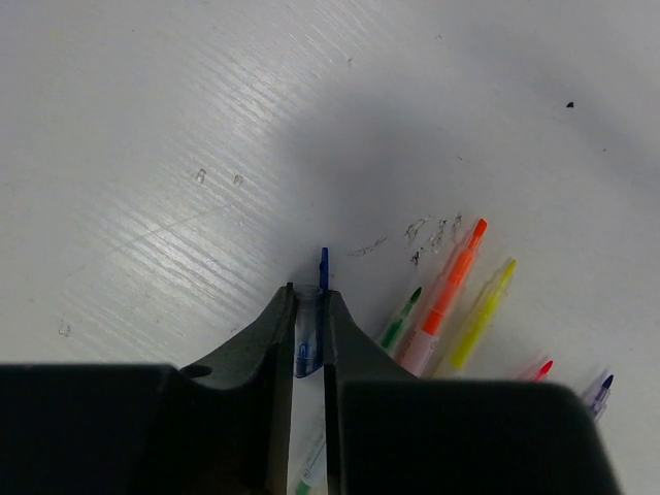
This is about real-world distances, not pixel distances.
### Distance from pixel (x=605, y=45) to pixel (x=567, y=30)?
0.6 inches

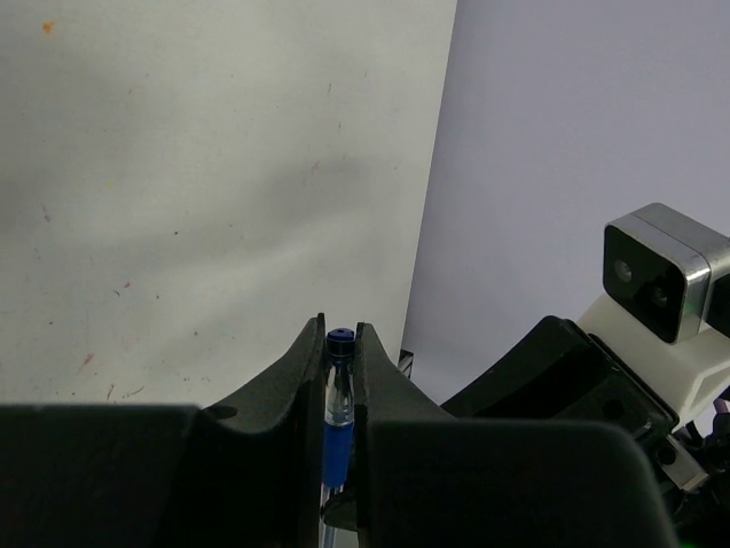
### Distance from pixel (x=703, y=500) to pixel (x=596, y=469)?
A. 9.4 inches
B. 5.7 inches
A

